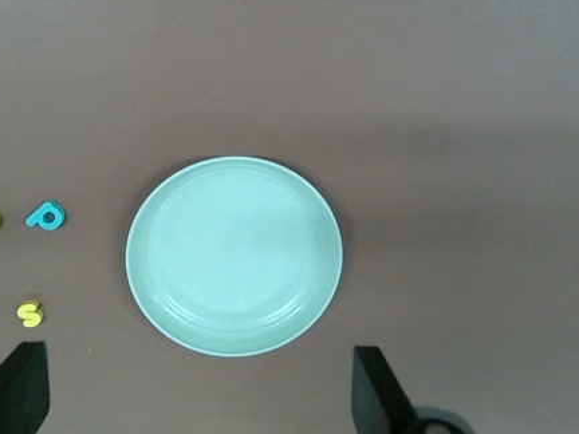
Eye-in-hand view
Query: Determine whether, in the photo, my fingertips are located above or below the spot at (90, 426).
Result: above
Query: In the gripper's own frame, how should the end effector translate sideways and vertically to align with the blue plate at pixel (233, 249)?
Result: right by 0.9 cm, down by 5.6 cm
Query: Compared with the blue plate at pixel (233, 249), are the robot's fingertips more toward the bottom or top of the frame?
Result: bottom
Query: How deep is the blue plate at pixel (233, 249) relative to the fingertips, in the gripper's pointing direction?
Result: 32.6 cm
